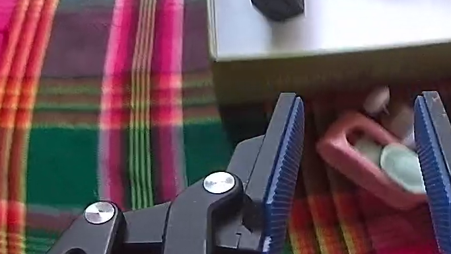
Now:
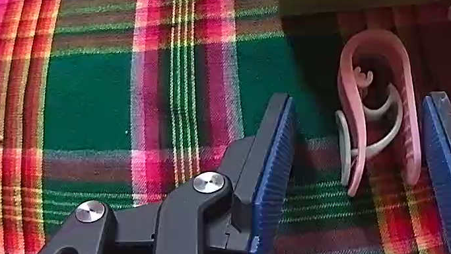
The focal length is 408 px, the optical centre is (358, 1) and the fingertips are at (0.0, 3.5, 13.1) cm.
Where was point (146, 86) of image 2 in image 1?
[110, 157]
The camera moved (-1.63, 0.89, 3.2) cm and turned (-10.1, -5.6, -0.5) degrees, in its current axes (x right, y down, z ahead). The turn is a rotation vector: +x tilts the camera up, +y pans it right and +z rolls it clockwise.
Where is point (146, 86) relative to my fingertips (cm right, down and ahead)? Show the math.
Match in image 1: (110, 157)
Lens distortion: too large to triangulate
Depth by eye ≈ 12.3 cm
Right of the camera ≈ -7.2 cm
Down from the camera ≈ 2.9 cm
Offset = (right, down, depth) - fingertips = (-7.2, 2.9, 12.3) - (0.0, 3.5, 13.1) = (-7.2, -0.6, -0.8) cm
Between the fingers? no
